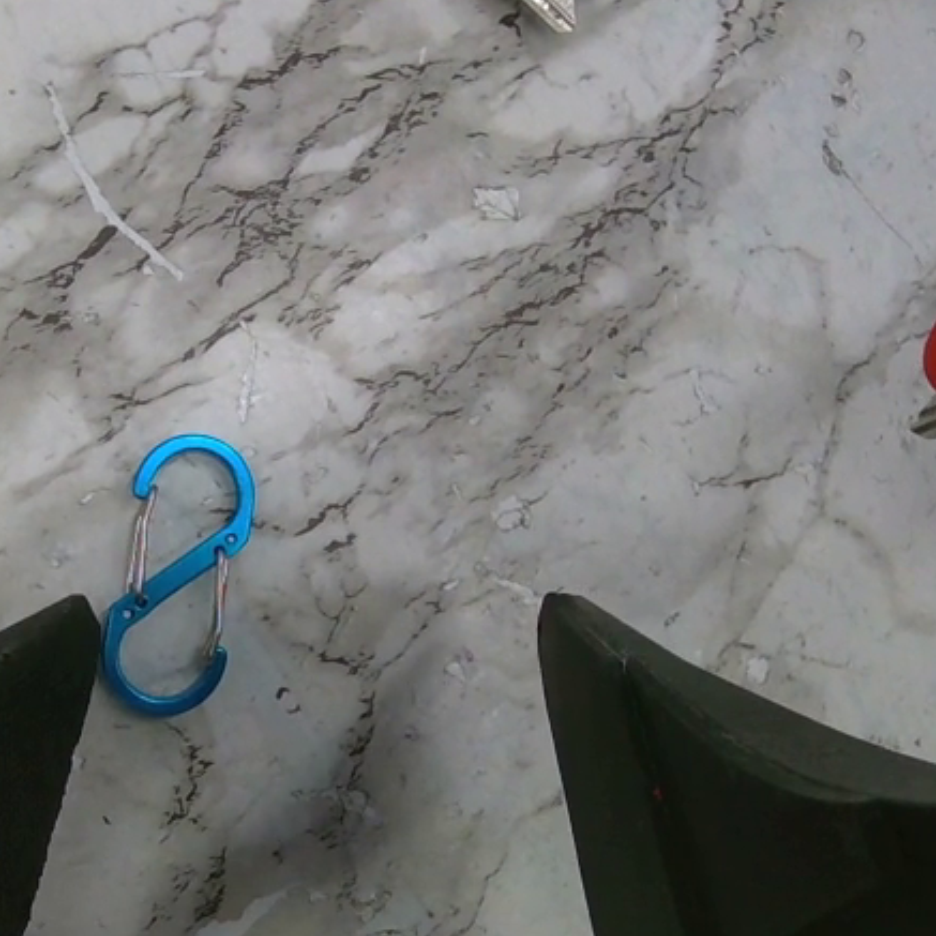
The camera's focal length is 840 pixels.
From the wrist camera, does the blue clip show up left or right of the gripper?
The side of the gripper that the blue clip is on is the left.

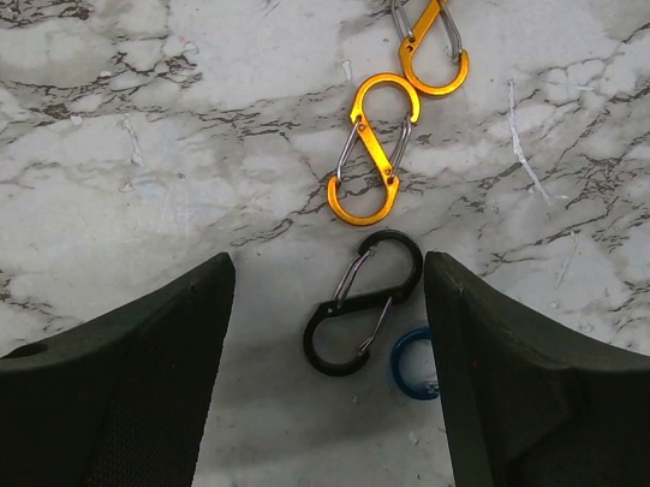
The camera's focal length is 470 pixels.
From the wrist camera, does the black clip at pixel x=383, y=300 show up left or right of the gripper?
The side of the gripper that the black clip at pixel x=383, y=300 is on is the right.

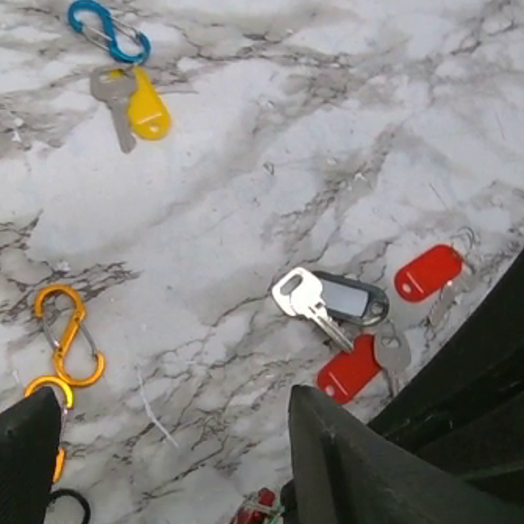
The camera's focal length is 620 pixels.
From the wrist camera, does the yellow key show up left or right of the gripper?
The side of the gripper that the yellow key is on is the left.

